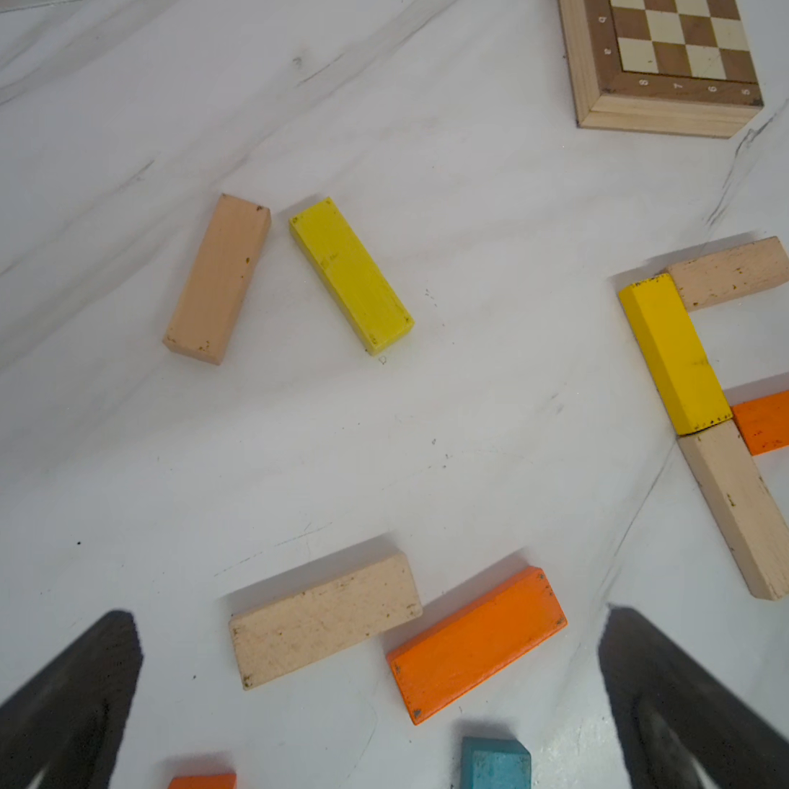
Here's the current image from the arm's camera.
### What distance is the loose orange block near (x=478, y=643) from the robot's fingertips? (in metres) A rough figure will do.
Roughly 0.17 metres.

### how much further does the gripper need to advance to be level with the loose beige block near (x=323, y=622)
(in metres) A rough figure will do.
Roughly 0.09 metres.

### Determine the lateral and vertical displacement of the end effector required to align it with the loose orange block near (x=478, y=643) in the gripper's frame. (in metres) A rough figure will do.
Right 0.05 metres, down 0.13 metres.

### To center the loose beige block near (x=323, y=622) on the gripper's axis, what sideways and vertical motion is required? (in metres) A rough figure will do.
Left 0.02 metres, down 0.12 metres.

